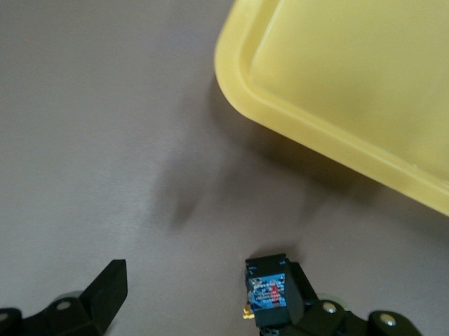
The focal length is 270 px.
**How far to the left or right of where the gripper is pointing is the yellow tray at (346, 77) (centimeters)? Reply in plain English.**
Laterally, the yellow tray at (346, 77) lies away from the gripper tips by 9.7 centimeters to the right.

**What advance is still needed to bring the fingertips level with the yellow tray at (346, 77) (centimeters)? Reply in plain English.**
In the pointing direction, the distance still to close between the jaws and the yellow tray at (346, 77) is 4.2 centimeters.

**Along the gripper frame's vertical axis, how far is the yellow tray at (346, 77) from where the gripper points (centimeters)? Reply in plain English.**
For the arm to point straight at the yellow tray at (346, 77), its up/down shift in the gripper frame is 12.1 centimeters up.

